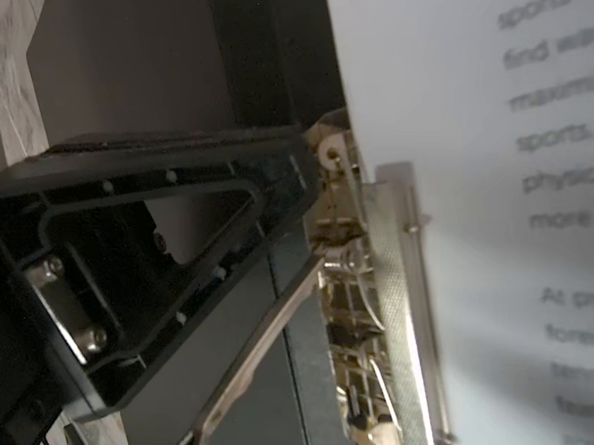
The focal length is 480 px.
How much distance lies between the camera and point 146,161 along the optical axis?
0.107 metres

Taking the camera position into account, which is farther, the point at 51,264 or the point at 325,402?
the point at 325,402

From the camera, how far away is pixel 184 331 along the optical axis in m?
0.122

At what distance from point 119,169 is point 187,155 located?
16mm

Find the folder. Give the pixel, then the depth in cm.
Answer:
(180, 19), 15.8 cm

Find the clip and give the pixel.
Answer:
(380,312)

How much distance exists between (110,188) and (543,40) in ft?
0.289

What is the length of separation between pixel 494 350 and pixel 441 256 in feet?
0.066

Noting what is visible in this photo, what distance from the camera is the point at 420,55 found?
0.333 feet

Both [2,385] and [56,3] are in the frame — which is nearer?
[2,385]

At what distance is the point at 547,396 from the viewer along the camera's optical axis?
99mm

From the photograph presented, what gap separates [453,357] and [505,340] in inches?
0.51

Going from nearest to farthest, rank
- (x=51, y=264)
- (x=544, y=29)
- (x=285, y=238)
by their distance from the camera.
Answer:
1. (x=544, y=29)
2. (x=51, y=264)
3. (x=285, y=238)

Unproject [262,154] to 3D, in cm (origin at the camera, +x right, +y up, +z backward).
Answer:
(-0.9, 1.4, -11.0)

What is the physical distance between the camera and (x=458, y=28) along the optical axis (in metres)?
0.096

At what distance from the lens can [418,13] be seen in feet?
0.329

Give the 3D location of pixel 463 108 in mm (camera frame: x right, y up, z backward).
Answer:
(30, 20, -98)

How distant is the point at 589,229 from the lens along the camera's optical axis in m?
0.088

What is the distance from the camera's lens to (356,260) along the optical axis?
12.2cm
